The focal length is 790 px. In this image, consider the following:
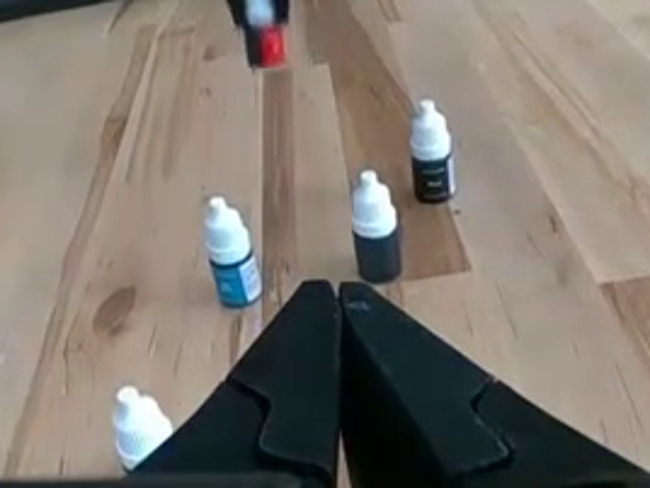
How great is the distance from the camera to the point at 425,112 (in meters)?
0.358

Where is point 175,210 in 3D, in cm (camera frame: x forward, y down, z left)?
(40.5, -1.8, 7.7)

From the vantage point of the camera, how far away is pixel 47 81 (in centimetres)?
57.7

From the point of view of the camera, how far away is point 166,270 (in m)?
0.366

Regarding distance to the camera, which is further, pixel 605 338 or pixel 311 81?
pixel 311 81

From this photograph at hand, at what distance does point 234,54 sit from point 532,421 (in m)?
0.518

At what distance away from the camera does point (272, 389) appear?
74 mm

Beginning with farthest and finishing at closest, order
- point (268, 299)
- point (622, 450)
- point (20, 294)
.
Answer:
1. point (20, 294)
2. point (268, 299)
3. point (622, 450)

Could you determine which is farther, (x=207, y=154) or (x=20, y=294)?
(x=207, y=154)

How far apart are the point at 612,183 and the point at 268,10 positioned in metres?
0.175

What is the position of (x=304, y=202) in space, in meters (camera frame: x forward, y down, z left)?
(0.395, -0.021, 0.011)

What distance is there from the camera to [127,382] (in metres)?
0.310

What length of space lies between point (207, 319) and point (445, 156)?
0.129 meters

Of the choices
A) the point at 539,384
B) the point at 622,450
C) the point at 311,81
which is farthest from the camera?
the point at 311,81

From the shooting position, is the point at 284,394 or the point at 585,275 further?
the point at 585,275

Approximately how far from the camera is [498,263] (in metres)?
0.337

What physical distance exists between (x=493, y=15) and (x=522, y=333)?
0.308 metres

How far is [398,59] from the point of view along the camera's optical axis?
0.508 metres

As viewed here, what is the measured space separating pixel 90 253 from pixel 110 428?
11.8 centimetres

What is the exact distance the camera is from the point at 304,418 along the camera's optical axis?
0.069 metres

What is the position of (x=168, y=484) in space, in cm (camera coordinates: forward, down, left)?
(3.7, 1.1, 0.7)

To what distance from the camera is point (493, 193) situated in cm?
37.7

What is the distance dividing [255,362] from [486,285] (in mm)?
258
